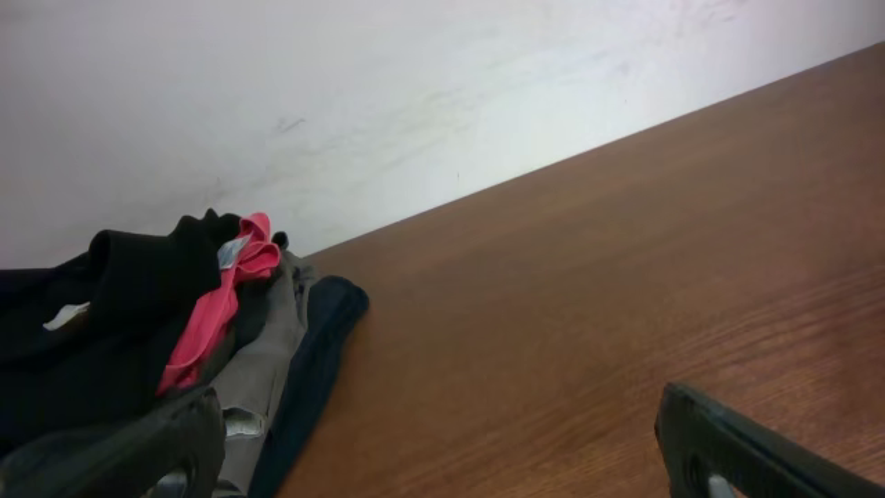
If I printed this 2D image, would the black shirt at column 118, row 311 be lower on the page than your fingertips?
no
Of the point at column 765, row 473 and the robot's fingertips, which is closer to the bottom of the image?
the point at column 765, row 473
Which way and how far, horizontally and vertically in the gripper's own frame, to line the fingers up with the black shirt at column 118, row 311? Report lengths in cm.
left: 20.5 centimeters, down: 8.6 centimeters
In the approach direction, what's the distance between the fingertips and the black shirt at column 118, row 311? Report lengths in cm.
16.3 centimeters
